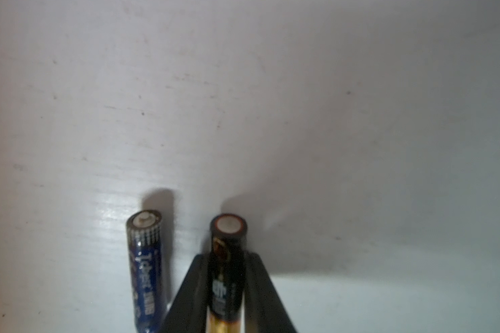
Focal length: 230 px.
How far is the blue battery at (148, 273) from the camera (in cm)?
8.2
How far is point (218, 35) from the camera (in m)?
0.07
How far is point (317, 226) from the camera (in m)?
0.09
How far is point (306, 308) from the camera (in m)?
0.10
